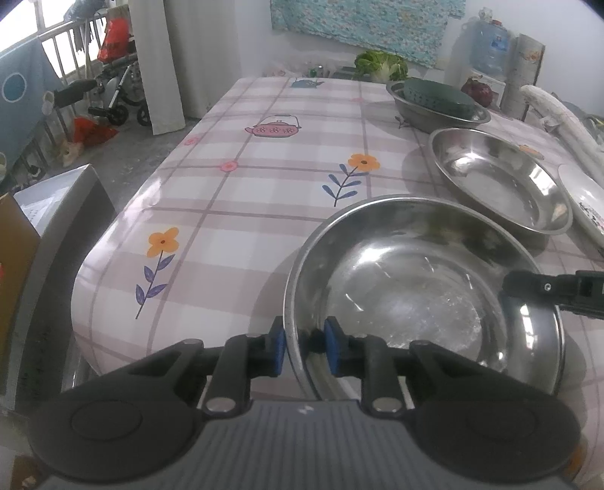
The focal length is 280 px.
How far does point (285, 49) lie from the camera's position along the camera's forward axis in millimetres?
1741

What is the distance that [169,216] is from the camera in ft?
0.817

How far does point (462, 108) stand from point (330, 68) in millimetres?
1804

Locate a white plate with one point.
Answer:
[585, 204]

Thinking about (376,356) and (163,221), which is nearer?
(376,356)

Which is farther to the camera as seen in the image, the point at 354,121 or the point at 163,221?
the point at 354,121

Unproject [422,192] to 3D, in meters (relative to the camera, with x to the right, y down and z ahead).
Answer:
(0.124, -0.067, 0.268)

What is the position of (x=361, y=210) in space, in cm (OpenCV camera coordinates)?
(4.1, -3.2, 19.0)

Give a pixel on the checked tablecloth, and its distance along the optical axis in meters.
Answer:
(264, 170), 0.293 meters

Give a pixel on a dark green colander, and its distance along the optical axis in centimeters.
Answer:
(438,98), 31.5 centimeters

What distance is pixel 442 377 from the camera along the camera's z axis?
67 mm

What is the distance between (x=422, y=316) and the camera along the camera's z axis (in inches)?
7.03

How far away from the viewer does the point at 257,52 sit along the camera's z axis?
1543 millimetres

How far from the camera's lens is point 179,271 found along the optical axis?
207mm

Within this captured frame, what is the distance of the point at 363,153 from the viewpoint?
31.5 cm

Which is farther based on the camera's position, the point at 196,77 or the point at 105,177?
the point at 196,77

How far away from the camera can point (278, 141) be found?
1.094 feet

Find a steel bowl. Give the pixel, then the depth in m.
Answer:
(415, 294), 0.187 m

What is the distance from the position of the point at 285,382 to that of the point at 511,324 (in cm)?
16.7

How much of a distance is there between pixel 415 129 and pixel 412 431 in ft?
1.360

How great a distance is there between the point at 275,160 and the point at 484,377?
294 millimetres
